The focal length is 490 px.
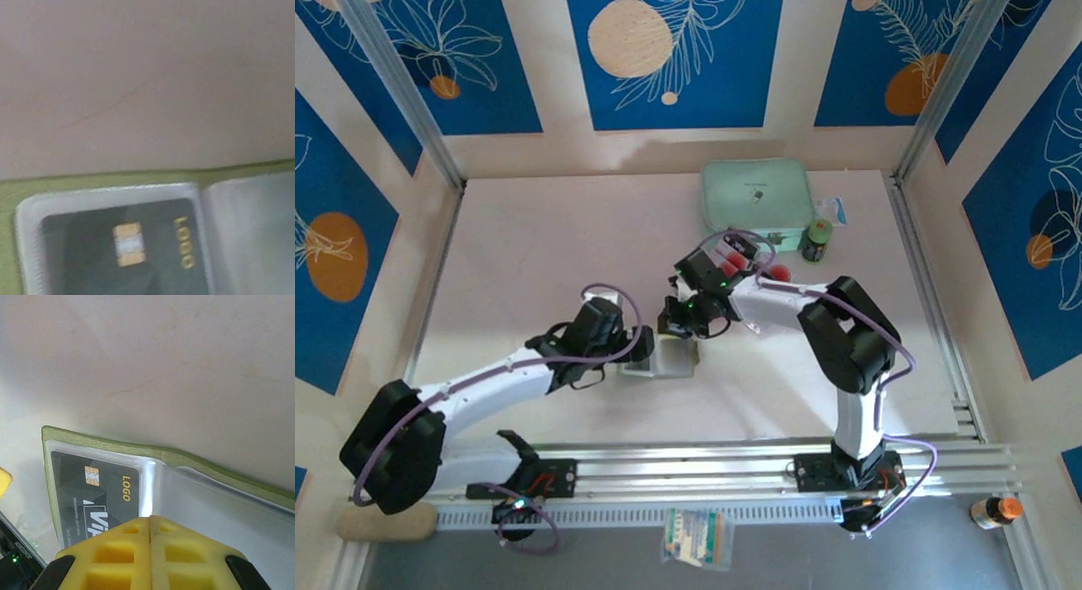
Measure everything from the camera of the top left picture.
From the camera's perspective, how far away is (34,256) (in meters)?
0.119

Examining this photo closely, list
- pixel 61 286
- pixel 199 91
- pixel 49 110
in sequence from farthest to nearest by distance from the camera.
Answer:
pixel 199 91
pixel 49 110
pixel 61 286

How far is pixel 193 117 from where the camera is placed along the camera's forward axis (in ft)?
0.579

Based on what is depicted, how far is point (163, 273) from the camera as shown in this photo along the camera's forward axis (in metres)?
0.141

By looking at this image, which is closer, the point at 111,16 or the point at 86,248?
the point at 86,248

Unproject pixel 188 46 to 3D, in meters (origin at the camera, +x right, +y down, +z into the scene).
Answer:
(0.015, -0.037, 0.182)

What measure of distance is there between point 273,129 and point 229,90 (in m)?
0.022

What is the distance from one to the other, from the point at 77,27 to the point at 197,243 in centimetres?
8.2

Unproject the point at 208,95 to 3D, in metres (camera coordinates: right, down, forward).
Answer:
(0.022, -0.019, 0.181)

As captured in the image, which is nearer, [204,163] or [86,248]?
[86,248]

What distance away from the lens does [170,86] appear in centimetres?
17.6

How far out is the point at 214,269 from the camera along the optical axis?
0.155 metres

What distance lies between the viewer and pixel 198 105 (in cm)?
17.8

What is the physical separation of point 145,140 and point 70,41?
0.137 feet

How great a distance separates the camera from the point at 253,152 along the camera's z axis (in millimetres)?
183

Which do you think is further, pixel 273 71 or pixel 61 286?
pixel 273 71

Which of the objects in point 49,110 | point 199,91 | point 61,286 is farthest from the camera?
point 199,91

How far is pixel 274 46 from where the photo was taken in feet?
0.641

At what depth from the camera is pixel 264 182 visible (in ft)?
0.568

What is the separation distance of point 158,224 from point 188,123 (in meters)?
0.045

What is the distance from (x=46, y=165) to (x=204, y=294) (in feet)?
0.207

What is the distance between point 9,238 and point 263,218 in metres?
0.087

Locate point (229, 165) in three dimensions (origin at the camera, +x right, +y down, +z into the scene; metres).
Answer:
(0.029, 0.006, 0.178)
